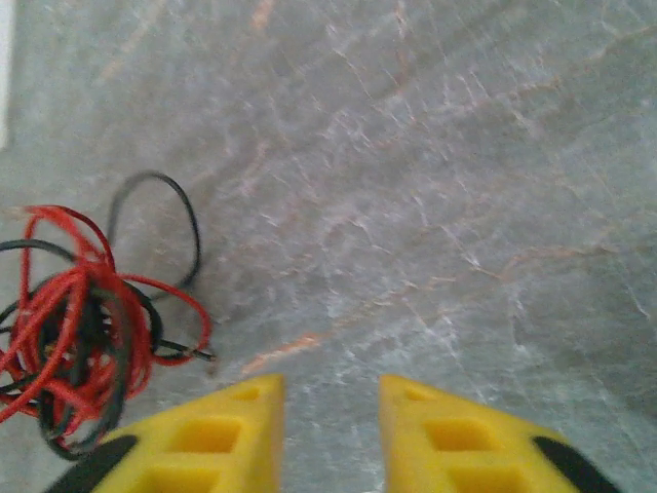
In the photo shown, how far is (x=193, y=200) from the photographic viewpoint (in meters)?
0.232

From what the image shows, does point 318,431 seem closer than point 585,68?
No

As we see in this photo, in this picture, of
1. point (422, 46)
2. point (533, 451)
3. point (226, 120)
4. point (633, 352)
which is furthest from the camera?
point (226, 120)

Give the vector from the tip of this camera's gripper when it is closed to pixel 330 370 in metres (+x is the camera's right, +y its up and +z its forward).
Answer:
(-0.001, -0.018, 0.075)

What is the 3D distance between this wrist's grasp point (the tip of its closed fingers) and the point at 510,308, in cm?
6.8

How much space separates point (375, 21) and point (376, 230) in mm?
88

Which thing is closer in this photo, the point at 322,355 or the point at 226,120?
the point at 322,355

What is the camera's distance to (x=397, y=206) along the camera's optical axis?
155mm

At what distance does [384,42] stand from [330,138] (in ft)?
0.145

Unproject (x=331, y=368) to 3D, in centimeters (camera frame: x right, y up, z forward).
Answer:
(-0.1, -5.2, 16.8)

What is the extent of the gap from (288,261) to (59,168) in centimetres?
28.6

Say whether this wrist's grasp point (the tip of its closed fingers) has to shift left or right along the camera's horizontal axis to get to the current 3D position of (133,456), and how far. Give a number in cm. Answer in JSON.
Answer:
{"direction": "left", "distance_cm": 3.0}

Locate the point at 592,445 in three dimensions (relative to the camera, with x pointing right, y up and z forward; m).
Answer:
(0.074, -0.058, 0.113)

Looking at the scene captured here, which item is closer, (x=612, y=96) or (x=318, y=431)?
(x=612, y=96)

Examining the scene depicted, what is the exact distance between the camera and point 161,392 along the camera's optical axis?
0.237 meters

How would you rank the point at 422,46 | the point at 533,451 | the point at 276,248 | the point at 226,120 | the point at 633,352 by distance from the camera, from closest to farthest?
the point at 533,451 → the point at 633,352 → the point at 422,46 → the point at 276,248 → the point at 226,120

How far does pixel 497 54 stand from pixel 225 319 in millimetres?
169

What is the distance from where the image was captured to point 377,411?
0.505 ft

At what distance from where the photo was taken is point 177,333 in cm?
23.3

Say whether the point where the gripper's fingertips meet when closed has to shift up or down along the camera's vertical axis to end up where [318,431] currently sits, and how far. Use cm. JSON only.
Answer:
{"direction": "down", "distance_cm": 4.5}

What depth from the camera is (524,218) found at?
5.04 inches

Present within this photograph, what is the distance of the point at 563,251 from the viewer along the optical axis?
0.121 meters

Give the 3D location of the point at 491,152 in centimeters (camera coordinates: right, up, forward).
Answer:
(5.4, 3.1, 13.6)

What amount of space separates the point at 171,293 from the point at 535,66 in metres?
0.202

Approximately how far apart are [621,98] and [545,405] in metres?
0.093

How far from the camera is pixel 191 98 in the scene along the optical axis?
0.788 ft

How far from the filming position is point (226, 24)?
0.226 metres
